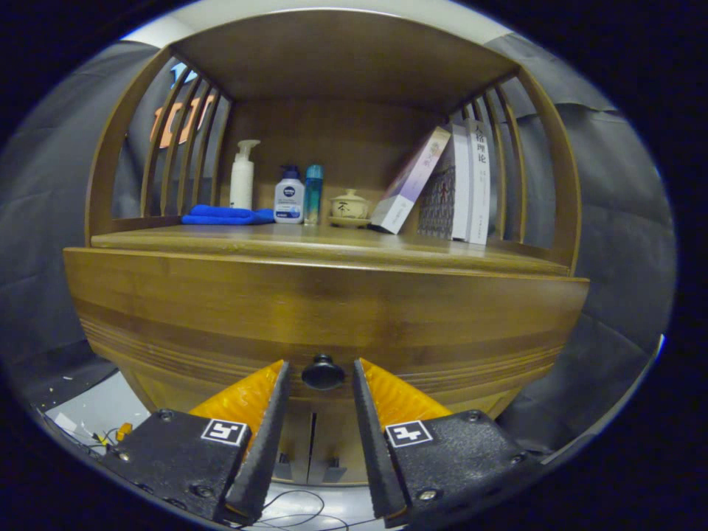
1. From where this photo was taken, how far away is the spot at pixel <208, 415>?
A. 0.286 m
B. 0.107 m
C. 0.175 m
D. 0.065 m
D
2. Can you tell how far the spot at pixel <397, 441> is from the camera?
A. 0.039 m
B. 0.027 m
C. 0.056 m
C
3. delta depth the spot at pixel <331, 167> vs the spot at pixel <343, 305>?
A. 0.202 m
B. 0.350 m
B
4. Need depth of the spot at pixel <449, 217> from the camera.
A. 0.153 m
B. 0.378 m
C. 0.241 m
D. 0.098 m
B
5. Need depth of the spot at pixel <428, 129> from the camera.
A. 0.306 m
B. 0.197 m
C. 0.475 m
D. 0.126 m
C
